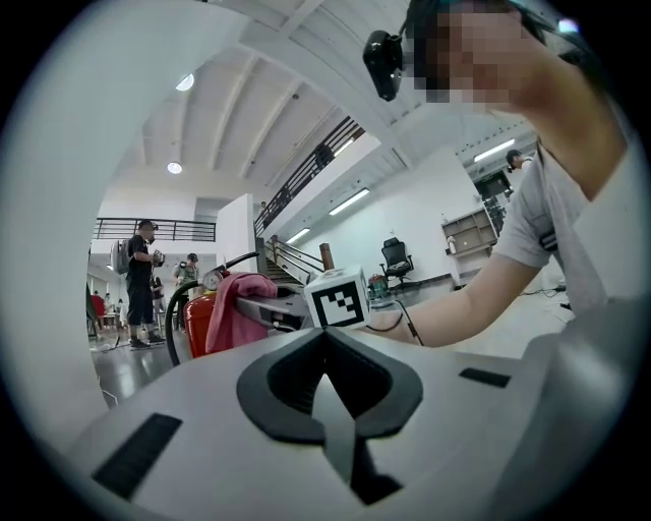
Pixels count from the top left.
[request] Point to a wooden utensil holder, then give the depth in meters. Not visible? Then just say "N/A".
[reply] N/A
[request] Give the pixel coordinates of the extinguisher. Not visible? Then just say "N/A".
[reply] (198, 314)
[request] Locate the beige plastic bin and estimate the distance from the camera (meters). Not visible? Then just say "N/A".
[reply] N/A
